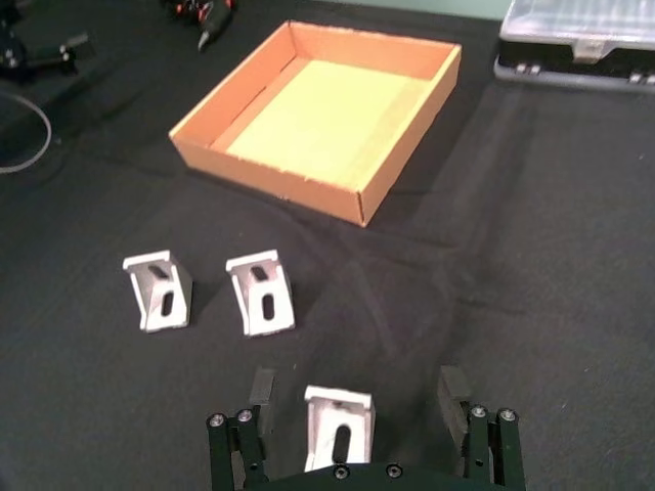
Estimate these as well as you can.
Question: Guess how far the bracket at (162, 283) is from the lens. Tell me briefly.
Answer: The camera is 30.8 cm from the bracket at (162, 283).

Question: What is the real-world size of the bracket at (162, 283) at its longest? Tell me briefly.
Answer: Looks like 5.6 cm.

